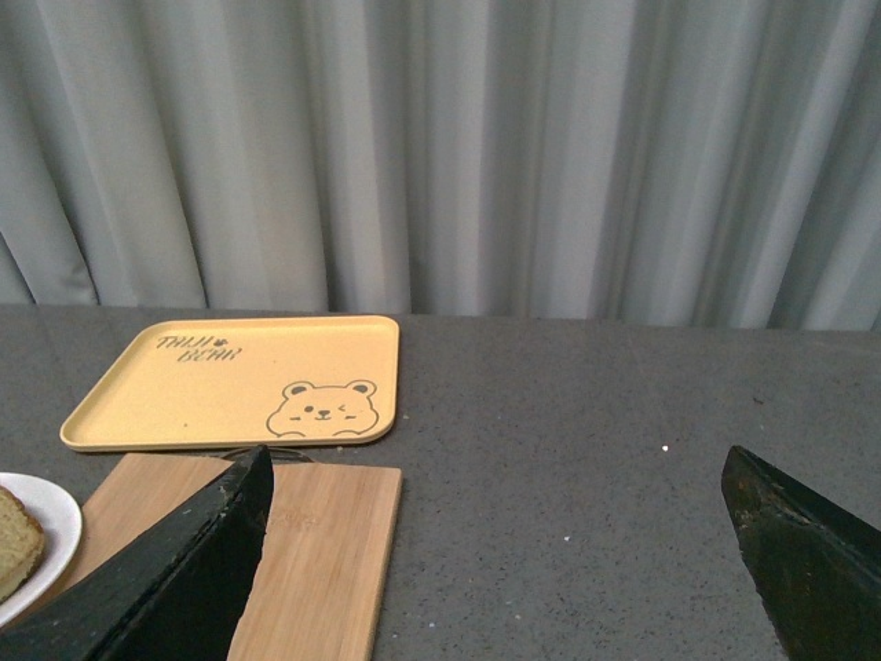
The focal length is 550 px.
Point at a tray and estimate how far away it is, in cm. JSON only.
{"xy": [310, 379], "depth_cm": 59.5}
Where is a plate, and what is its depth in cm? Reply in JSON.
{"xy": [47, 501], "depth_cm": 42.4}
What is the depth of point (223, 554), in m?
0.08
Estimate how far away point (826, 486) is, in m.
0.46
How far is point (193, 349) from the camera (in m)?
0.65
